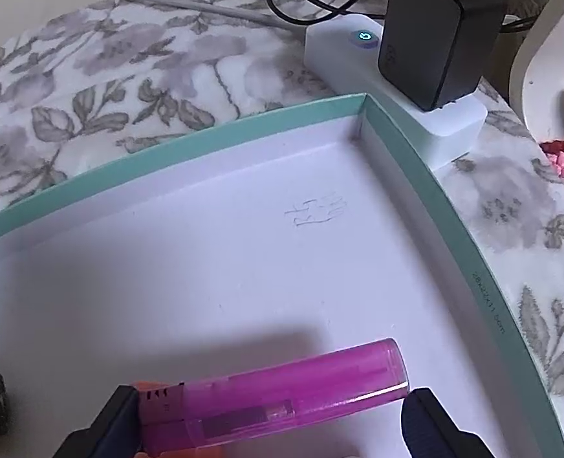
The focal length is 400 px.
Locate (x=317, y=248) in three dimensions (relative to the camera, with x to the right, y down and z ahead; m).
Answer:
(0.016, 0.009, 0.178)

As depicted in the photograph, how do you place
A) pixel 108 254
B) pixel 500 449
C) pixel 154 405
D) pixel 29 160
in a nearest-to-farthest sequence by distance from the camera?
1. pixel 154 405
2. pixel 500 449
3. pixel 108 254
4. pixel 29 160

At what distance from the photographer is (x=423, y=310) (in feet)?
0.53

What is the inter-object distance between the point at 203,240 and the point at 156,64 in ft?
0.51

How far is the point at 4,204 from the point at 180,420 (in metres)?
0.18

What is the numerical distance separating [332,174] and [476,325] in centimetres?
10.0

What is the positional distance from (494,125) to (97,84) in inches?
10.62

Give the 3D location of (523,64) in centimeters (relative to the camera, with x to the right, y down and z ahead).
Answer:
(16.2, -11.7, 21.8)

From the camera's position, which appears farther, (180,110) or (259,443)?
(180,110)

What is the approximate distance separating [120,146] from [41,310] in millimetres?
102

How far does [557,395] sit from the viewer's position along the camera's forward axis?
0.14 m

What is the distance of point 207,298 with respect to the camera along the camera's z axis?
6.56 inches

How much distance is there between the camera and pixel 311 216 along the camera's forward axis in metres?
0.19

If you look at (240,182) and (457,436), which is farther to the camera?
(240,182)

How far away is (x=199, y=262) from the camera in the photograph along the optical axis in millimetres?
175

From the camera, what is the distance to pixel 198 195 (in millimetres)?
194

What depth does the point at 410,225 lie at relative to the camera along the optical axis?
0.18 metres

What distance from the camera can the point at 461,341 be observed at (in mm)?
153

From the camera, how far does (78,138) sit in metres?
0.22

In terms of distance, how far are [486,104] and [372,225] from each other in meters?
0.14

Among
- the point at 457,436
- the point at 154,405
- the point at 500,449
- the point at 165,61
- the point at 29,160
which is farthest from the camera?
the point at 165,61

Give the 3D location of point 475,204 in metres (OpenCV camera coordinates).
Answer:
(0.101, -0.015, 0.192)

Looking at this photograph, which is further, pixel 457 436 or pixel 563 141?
pixel 563 141
